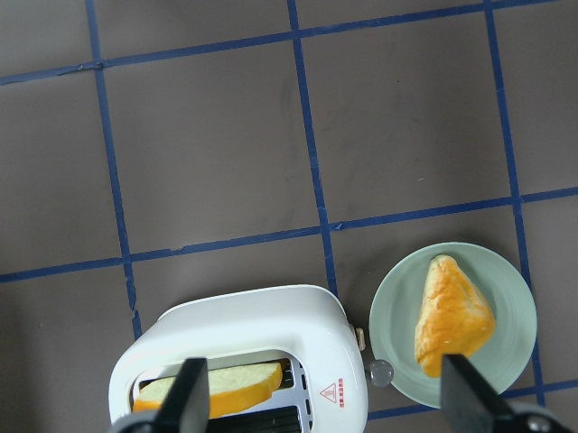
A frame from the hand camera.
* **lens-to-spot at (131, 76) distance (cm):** 50.3
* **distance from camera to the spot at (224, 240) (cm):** 51.1
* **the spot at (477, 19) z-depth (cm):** 50.5
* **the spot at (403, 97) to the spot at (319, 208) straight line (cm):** 16.9
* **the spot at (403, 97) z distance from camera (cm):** 50.7
